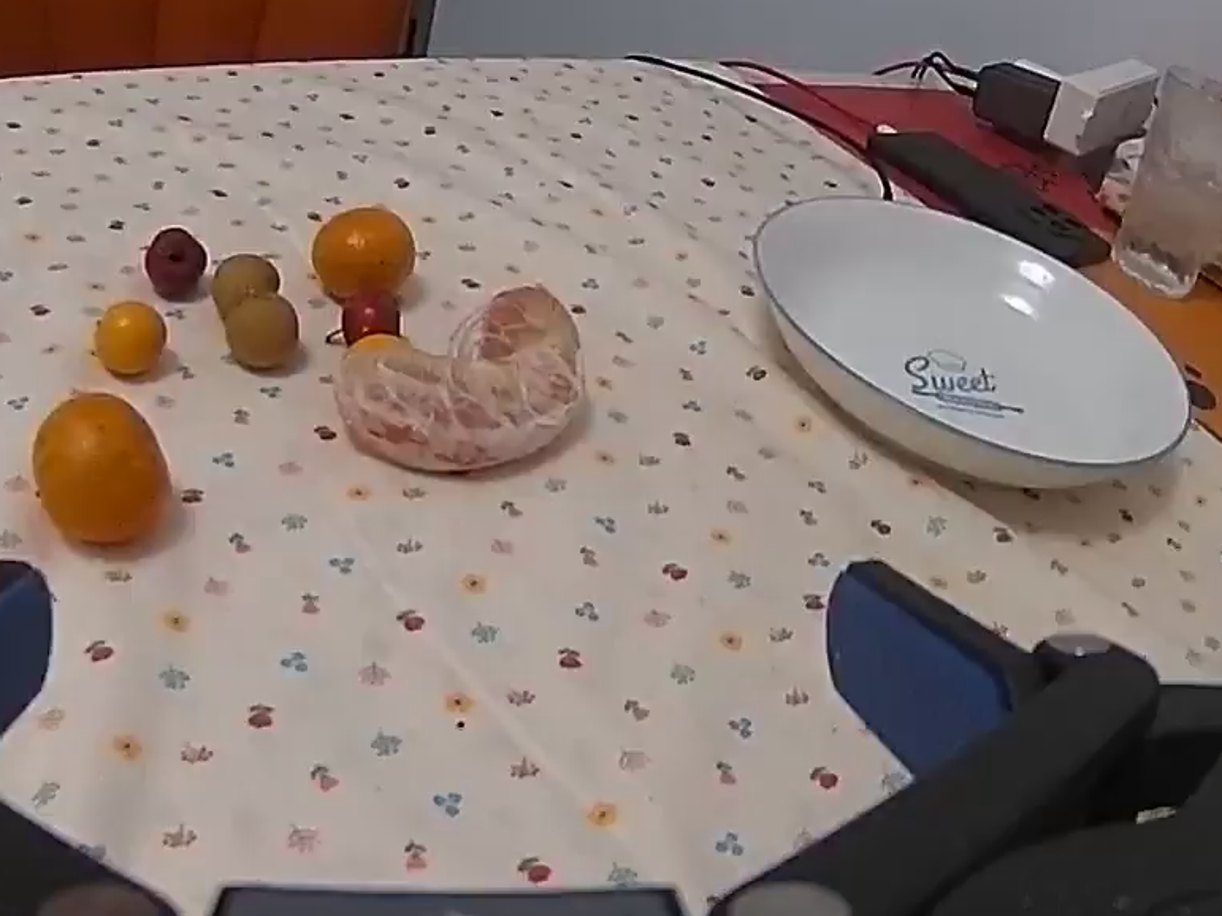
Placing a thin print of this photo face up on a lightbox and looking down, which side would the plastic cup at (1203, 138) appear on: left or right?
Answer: right
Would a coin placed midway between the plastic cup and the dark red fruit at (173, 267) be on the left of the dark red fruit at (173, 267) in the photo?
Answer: no
